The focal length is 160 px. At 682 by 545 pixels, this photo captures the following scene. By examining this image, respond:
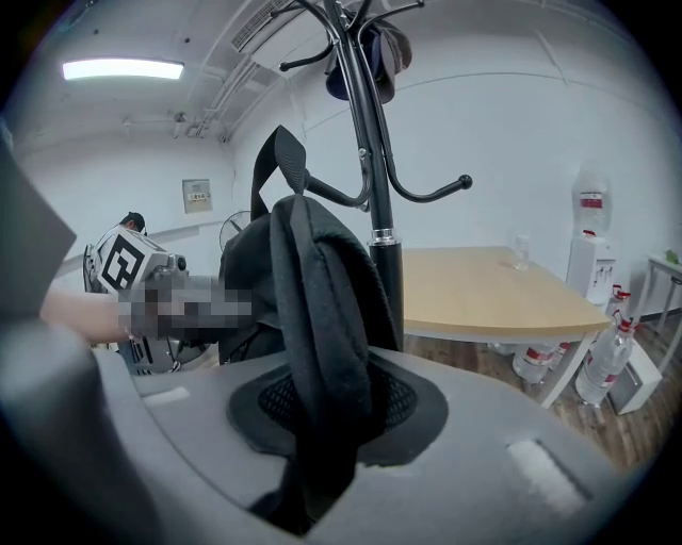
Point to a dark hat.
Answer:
(373, 48)

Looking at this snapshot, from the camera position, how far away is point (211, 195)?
2024mm

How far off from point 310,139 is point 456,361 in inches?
91.34

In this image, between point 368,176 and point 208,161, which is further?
point 208,161

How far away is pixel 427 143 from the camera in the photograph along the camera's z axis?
36.24 inches

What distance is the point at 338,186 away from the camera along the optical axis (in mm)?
1400

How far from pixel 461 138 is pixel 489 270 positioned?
3.153ft

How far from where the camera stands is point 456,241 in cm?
103.0

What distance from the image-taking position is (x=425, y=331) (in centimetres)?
41.4

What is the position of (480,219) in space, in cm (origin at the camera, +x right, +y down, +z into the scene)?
(96.5, -33.6, 89.7)

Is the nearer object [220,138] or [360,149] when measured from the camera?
[360,149]

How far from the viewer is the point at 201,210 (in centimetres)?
193.9

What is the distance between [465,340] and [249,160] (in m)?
2.918

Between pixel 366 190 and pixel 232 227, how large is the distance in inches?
85.04

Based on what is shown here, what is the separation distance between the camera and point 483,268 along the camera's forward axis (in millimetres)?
604

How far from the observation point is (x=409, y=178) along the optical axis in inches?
42.46

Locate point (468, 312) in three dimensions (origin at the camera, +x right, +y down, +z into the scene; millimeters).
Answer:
(364, 129, 385)

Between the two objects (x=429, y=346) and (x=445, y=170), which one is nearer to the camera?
(x=445, y=170)
